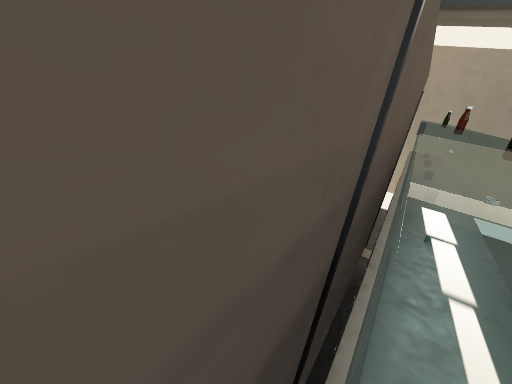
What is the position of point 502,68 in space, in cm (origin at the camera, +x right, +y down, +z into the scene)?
(660.1, -330.7, 687.1)

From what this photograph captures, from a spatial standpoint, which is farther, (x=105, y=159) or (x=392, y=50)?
(x=392, y=50)

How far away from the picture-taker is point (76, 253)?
0.12 metres

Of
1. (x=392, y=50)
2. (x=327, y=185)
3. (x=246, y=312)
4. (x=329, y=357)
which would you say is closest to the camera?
(x=246, y=312)

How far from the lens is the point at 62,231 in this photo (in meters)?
0.11

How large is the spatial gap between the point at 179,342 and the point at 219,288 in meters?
0.06

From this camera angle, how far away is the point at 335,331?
3.20 meters

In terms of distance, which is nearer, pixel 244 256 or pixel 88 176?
pixel 88 176

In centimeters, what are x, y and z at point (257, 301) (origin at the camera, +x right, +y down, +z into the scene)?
(0.2, 15.9, 37.3)

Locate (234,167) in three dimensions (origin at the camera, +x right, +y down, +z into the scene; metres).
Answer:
(-0.018, -0.020, 0.209)

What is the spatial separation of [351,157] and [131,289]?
0.59m

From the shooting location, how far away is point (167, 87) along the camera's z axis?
13.2 cm

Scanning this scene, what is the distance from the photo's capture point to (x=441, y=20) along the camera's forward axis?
5.55 m

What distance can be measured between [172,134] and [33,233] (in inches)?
3.03

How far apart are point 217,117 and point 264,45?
6.9 cm

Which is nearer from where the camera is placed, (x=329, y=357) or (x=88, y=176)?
(x=88, y=176)

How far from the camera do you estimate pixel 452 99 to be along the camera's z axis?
756.4cm

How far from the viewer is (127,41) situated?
4.29 inches

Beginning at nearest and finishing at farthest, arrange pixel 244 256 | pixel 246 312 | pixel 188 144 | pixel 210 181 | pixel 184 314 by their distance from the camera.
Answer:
pixel 188 144
pixel 210 181
pixel 184 314
pixel 244 256
pixel 246 312

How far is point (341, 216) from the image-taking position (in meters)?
0.82

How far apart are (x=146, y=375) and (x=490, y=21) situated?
25.582 ft

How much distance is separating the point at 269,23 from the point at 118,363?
0.840 feet

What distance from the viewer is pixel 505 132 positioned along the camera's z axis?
7.13 meters
